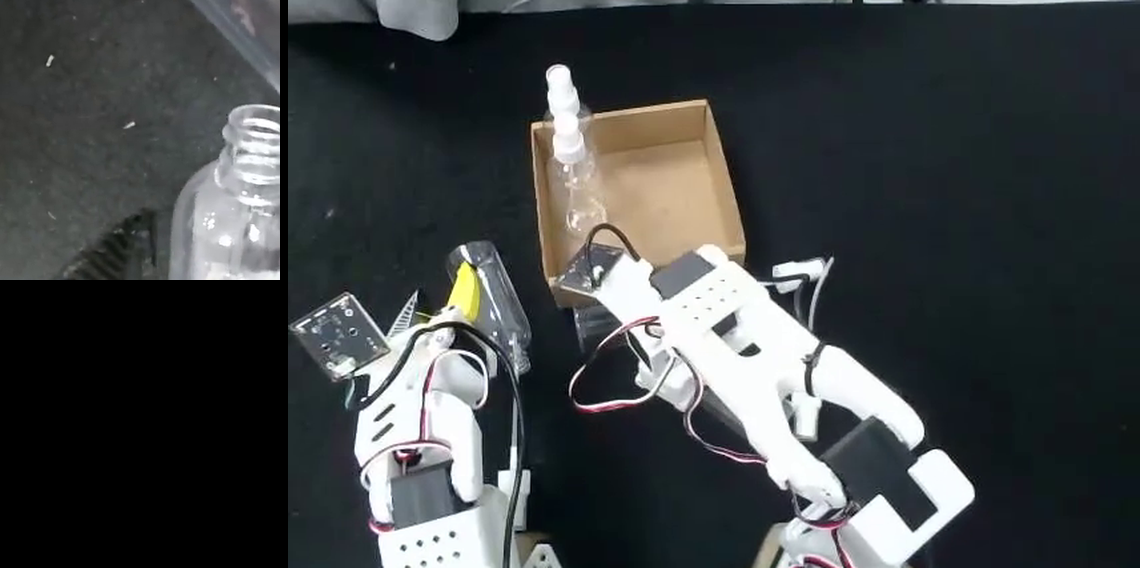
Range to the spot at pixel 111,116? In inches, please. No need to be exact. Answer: 5
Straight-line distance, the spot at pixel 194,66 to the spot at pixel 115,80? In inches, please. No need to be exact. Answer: 1
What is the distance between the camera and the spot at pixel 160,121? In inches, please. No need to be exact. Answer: 5
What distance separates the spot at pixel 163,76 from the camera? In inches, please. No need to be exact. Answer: 5
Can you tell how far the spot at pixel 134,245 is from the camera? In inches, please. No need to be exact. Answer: 4
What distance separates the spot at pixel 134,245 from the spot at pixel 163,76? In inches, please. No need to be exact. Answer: 2
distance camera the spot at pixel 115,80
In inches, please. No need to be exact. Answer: 5
